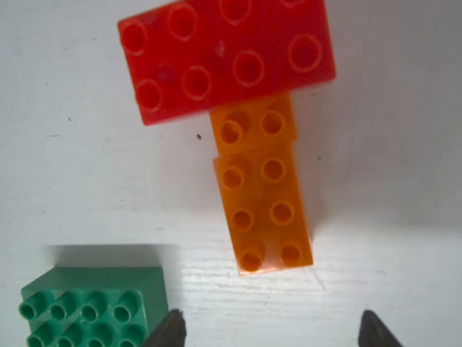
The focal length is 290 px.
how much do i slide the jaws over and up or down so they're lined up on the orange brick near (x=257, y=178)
0.4 cm to the left, 3.3 cm up.
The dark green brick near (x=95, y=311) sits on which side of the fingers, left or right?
Left.
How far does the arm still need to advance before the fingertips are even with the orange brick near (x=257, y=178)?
3.4 cm.
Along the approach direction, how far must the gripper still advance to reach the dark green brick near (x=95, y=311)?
2.4 cm.
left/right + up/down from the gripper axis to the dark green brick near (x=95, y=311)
7.8 cm to the left, 2.5 cm down.
